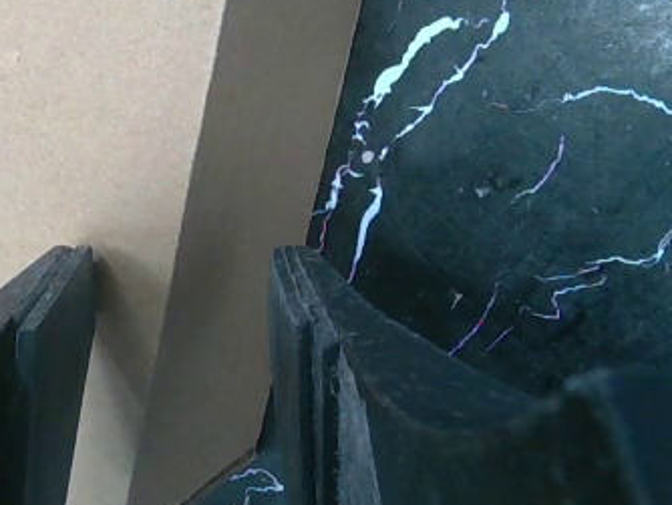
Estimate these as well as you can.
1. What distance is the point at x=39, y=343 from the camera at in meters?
0.101m
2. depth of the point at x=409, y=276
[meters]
0.186m
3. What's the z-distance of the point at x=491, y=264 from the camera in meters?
0.178m
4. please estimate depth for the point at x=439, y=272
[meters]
0.183m
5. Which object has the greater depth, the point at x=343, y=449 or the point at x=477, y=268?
the point at x=477, y=268
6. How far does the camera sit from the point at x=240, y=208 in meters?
0.155m
